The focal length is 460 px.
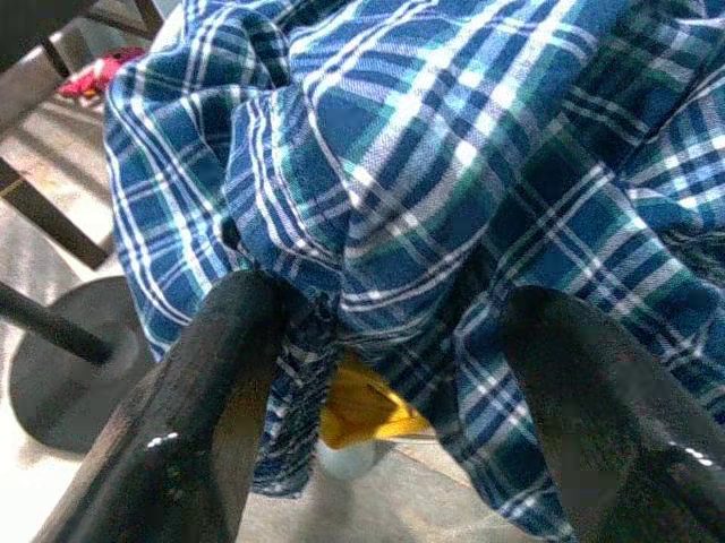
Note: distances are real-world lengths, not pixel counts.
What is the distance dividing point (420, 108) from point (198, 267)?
0.067m

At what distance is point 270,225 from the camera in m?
0.086

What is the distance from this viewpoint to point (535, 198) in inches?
4.14

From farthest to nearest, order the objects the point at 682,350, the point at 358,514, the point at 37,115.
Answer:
the point at 37,115, the point at 358,514, the point at 682,350

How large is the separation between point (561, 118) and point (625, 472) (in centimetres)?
7.1

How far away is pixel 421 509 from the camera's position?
0.655 meters

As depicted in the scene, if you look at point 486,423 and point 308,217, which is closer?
point 308,217

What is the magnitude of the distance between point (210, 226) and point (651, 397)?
98 millimetres

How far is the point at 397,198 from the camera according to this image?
73 mm

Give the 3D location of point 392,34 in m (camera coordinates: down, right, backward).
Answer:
(-0.044, 0.004, -0.085)

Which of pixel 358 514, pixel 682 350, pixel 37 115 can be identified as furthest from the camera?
pixel 37 115

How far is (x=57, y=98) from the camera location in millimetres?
1062

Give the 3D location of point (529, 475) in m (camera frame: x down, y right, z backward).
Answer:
(0.048, 0.038, -0.109)

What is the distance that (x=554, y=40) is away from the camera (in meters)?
0.074

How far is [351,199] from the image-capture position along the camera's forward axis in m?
0.072

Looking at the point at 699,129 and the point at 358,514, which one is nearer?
the point at 699,129

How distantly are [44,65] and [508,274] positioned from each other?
1.309 metres

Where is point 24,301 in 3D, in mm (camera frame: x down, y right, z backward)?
(41, -472, -630)

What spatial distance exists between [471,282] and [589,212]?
3.0 cm

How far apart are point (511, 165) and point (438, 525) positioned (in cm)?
68.4

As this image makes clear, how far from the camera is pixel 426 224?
7.5cm

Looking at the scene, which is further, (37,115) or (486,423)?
(37,115)

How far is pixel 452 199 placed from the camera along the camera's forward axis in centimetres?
7.4
